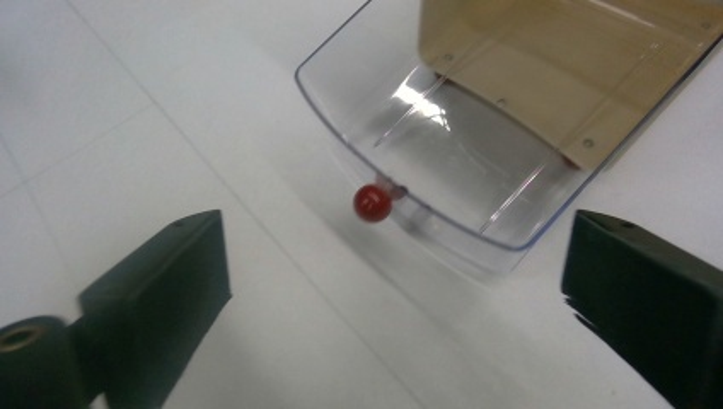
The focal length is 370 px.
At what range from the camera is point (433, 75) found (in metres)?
0.24

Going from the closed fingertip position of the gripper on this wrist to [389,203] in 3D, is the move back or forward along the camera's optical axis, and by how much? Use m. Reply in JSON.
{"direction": "forward", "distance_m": 0.047}

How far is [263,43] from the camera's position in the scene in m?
0.27

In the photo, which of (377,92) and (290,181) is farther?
(377,92)

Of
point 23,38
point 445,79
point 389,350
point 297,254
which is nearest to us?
point 389,350

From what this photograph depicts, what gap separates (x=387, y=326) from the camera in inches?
6.61

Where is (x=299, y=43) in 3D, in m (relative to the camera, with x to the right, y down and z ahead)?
(-0.044, -0.118, 0.269)

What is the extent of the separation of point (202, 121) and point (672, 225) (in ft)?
0.89

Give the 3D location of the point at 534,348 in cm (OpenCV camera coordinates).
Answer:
(7.5, 6.2, 15.9)

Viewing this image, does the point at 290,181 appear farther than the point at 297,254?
Yes

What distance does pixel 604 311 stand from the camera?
7.8 centimetres

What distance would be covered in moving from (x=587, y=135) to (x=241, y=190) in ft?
0.61

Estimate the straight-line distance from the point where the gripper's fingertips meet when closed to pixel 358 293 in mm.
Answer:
73

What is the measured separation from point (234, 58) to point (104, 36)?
0.393 feet

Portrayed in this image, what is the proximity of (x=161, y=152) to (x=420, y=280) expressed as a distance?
0.577 ft

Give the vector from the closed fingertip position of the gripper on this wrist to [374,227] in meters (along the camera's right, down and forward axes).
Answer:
(-0.002, 0.003, 0.080)

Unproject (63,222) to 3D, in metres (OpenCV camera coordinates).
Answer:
(-0.170, 0.010, 0.211)

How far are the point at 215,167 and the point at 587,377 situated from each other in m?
0.21

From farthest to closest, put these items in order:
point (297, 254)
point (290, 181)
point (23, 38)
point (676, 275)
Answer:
point (23, 38) → point (290, 181) → point (297, 254) → point (676, 275)

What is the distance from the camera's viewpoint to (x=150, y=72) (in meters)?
0.27

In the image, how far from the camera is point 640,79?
0.653ft

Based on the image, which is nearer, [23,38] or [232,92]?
[232,92]

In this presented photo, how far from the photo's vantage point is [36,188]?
225 mm

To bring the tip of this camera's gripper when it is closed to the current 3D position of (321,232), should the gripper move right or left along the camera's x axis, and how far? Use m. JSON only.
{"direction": "left", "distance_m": 0.029}

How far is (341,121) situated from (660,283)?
187mm

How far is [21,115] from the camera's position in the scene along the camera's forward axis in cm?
25.7

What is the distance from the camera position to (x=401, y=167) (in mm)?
207
